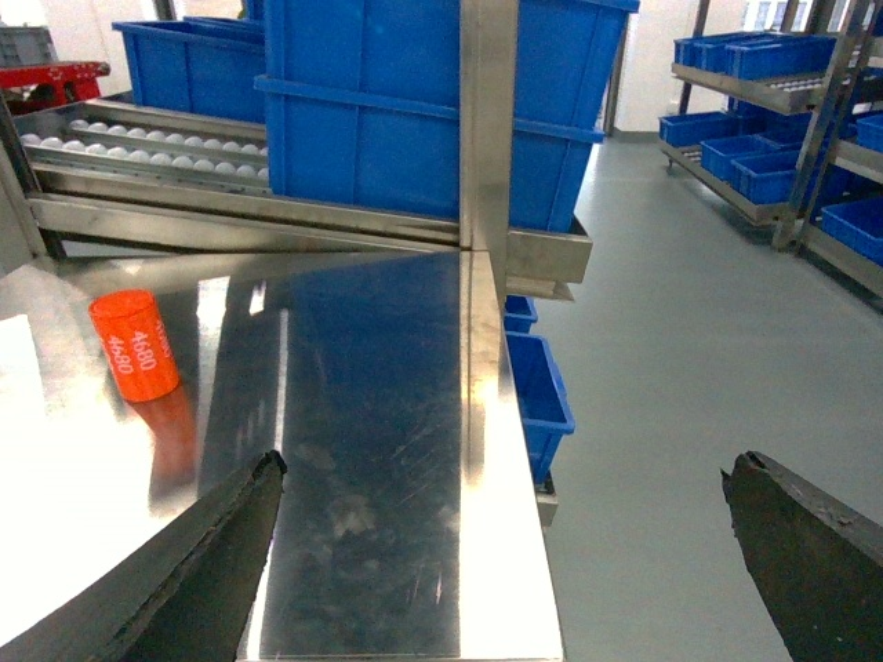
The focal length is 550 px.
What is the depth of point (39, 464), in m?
0.40
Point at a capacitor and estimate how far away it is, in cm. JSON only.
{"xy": [134, 345], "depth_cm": 43.3}
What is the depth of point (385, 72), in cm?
72.5
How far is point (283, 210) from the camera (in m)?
0.77
